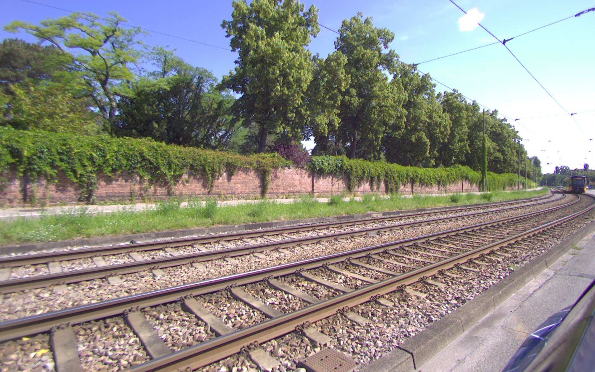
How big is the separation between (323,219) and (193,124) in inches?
645

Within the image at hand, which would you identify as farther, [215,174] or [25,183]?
[215,174]

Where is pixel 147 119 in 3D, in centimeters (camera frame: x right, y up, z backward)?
(-1119, 463, -2352)

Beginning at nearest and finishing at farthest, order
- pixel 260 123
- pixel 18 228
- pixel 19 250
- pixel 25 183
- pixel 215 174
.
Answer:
pixel 19 250
pixel 18 228
pixel 25 183
pixel 215 174
pixel 260 123

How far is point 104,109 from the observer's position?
24.5 meters

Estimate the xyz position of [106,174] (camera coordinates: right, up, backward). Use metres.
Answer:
(-7.71, 0.34, -12.71)

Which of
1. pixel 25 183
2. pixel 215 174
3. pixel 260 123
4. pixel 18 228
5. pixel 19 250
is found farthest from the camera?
pixel 260 123

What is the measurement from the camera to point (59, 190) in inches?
460

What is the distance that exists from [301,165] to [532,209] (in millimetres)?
14096

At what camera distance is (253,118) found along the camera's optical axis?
22.6 metres

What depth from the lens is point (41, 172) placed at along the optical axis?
1128 centimetres

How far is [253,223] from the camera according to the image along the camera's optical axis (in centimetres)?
915

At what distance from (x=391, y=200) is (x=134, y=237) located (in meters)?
11.3

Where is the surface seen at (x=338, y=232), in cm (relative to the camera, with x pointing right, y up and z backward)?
(135, -144, -929)

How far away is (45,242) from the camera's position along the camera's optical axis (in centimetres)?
604

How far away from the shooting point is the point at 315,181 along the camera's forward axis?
843 inches

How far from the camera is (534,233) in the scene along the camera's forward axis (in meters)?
9.21

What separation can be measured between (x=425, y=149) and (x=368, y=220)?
26.4m

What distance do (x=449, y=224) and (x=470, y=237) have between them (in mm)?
2277

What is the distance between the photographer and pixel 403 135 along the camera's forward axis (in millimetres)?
35468

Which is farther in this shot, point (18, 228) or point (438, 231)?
point (438, 231)

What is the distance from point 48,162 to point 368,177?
68.7ft

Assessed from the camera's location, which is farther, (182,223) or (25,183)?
(25,183)
